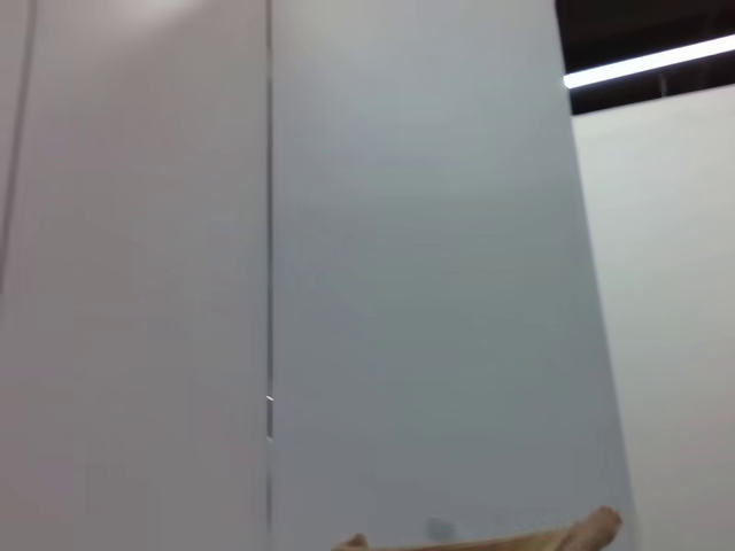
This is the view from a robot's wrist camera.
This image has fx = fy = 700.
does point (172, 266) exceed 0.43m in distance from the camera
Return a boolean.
true
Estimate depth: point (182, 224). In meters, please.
Point (182, 224) sits about 0.711m away.
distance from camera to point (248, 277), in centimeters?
Roughly 82.8cm from the viewpoint.
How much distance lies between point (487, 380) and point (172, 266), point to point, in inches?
About 14.2in apart.
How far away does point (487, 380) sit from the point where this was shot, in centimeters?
Around 77.8cm.
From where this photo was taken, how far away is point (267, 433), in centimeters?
I'd say 81.9cm.
